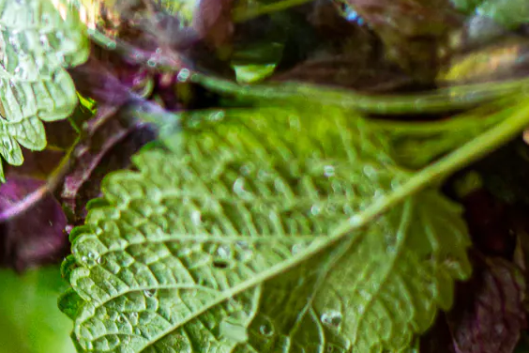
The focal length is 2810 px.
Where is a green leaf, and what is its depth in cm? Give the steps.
Pixel: (263, 258)
Edge pixels: (66, 311), (516, 129)
Span in pixels = √((516 − 66)² + (311 − 129)²) = 485 px
Real span ≈ 4.9 cm
Distance from the camera = focal length × real span ÷ span in pixels = 2810 × 4.9 ÷ 485 = 28.4 cm
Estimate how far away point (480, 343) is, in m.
0.281
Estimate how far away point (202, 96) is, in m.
0.286
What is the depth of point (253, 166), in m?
0.280
